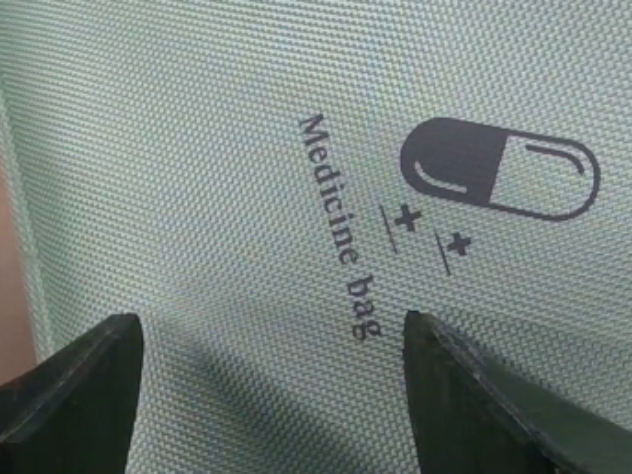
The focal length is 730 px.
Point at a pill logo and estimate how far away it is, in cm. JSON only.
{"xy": [467, 162], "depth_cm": 14.8}
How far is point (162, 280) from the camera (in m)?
0.17
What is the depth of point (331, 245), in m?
0.16
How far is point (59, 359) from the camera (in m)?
0.11
